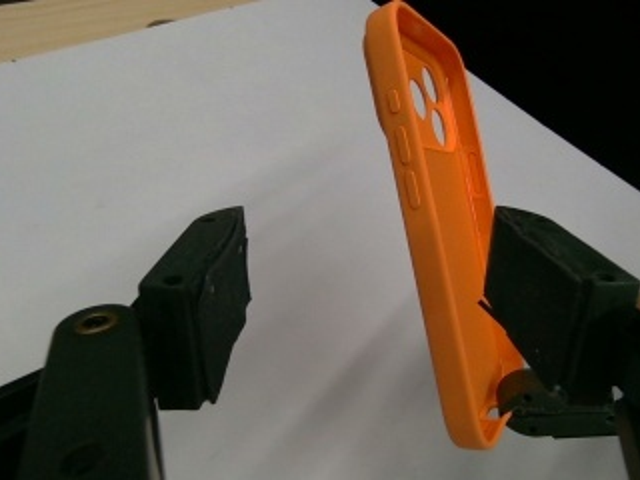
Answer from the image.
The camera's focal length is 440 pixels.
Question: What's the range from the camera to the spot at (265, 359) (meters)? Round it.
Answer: Around 0.24 meters.

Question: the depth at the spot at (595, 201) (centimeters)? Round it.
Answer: Somewhere near 42 centimeters.

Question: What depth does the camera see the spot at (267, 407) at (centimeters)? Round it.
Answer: It's roughly 23 centimeters from the lens.

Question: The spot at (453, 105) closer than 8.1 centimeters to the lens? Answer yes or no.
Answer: no

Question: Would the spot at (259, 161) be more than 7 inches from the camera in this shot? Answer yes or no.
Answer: yes

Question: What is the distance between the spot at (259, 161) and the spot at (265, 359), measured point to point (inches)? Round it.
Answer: Around 6 inches, point to point.

